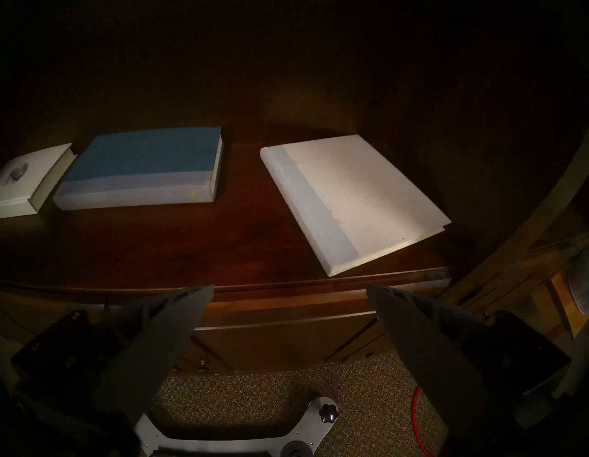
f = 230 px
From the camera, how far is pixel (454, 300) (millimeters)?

324

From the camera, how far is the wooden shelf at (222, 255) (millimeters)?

254

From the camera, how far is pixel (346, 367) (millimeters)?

838

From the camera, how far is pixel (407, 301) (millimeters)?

83

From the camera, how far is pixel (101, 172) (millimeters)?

288

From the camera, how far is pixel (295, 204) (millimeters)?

287

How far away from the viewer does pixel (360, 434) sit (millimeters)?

681

